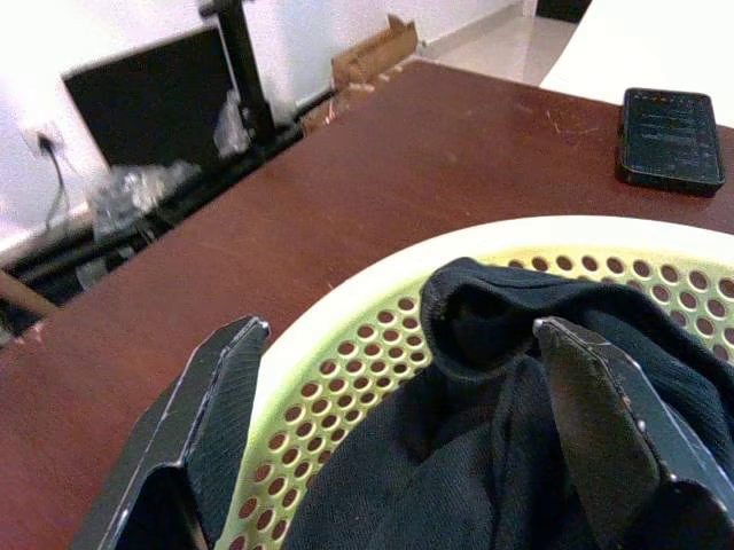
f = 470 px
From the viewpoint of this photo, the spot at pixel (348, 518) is 16 cm away.
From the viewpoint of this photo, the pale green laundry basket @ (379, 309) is 20 cm away.
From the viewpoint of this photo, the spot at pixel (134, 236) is 104 cm away.
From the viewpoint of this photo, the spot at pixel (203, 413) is 7 cm away.
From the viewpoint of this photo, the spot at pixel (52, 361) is 30 cm away.
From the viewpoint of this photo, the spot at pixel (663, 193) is 37 cm away.
